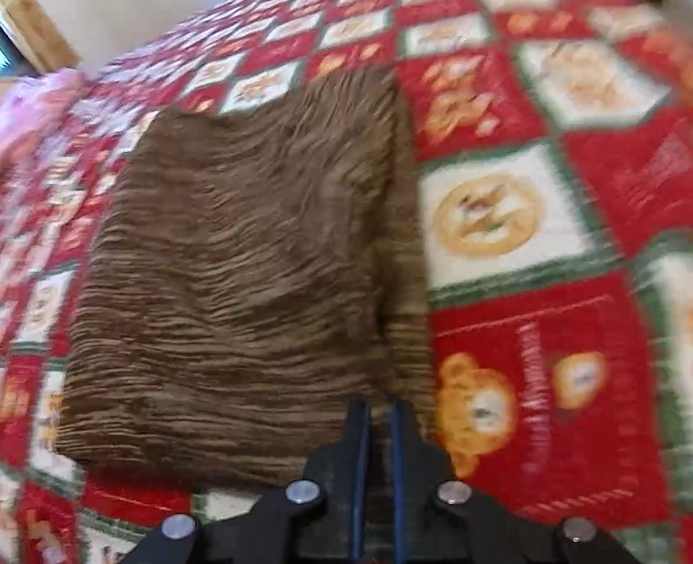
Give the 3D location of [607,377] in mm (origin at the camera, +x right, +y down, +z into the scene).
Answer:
(83, 30, 107)

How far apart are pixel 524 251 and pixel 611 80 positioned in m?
0.169

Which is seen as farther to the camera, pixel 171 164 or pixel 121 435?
pixel 171 164

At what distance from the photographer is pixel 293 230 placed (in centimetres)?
17.9

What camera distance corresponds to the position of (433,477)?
0.081 meters

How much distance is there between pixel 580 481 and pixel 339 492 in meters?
0.073

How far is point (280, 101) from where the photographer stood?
0.840ft

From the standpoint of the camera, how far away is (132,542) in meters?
0.143

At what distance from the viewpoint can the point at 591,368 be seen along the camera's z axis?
112 mm

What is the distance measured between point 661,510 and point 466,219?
14.2 centimetres

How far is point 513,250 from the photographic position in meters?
0.155

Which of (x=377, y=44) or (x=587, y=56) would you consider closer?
(x=587, y=56)

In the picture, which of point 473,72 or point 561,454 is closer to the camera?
point 561,454

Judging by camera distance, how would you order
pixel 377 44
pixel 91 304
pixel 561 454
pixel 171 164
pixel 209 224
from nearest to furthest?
pixel 561 454 < pixel 91 304 < pixel 209 224 < pixel 171 164 < pixel 377 44

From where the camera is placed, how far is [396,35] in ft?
1.135

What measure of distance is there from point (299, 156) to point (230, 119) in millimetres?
107

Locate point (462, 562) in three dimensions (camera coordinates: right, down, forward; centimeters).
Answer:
(2.0, 5.1, 5.9)

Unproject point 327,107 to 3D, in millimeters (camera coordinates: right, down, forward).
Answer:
(-12, -103, 223)

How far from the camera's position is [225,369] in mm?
154

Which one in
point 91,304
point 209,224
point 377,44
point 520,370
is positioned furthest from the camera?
point 377,44

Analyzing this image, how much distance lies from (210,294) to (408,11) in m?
0.397

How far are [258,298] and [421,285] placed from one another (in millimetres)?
66

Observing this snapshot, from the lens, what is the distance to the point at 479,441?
0.382ft
